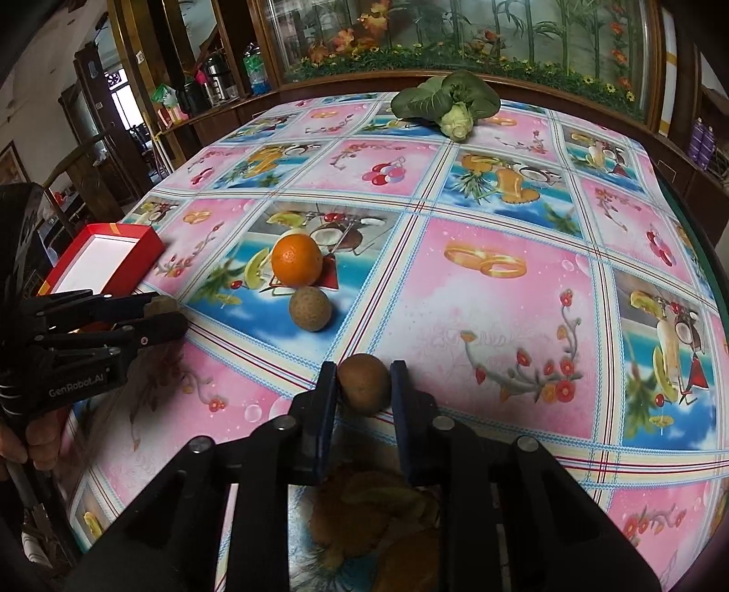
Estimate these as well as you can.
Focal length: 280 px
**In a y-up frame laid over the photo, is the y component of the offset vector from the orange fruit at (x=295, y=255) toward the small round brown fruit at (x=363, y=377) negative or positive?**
Negative

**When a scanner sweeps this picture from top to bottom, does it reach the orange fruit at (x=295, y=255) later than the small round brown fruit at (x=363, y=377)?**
No

